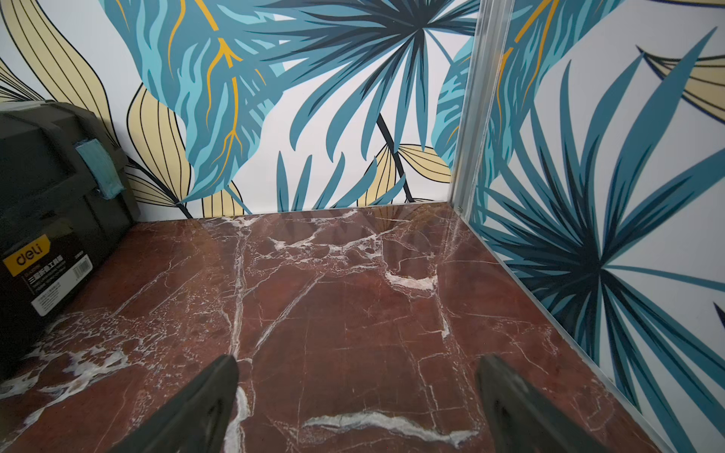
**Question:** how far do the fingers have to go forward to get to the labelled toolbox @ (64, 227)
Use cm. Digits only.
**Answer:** 19.7

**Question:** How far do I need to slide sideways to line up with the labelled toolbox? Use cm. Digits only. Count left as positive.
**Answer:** 34.3

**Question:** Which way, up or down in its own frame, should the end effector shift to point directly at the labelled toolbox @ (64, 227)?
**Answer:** down

